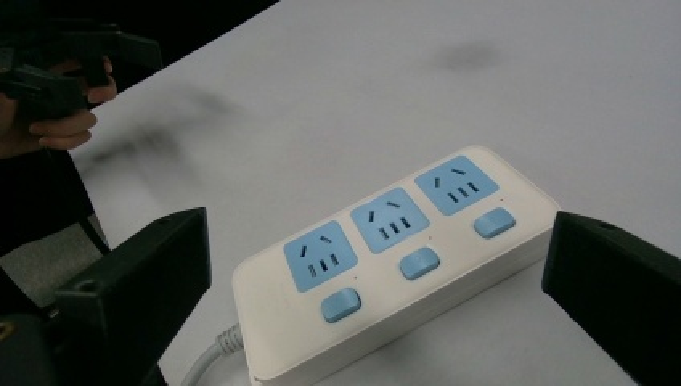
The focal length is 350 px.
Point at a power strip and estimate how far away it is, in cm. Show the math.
Pixel: (371, 271)
Opposite edges: (244, 340), (534, 186)
Apparent size = √((534 - 244)² + (340 - 186)²) = 328 px
Actual size ≈ 16.3 cm
Depth = focal length × actual size / apparent size = 350 × 16.3 / 328 = 17.4 cm
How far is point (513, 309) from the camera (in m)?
0.169
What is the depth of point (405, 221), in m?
0.185
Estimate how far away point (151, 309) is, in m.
0.069
